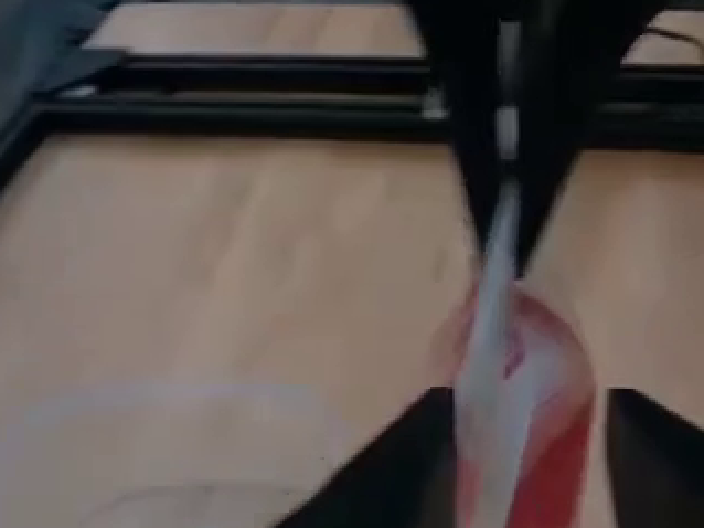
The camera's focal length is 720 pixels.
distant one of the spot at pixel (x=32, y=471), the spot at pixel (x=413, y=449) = the spot at pixel (x=32, y=471)
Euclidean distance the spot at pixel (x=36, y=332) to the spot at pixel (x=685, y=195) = 15 inches
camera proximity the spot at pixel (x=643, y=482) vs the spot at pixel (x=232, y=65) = the spot at pixel (x=643, y=482)
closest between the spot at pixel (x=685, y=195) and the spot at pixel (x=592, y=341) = the spot at pixel (x=592, y=341)
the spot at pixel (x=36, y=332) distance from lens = 17 inches
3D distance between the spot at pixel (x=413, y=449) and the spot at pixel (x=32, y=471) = 13 inches
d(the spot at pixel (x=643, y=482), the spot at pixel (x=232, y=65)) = 20 inches
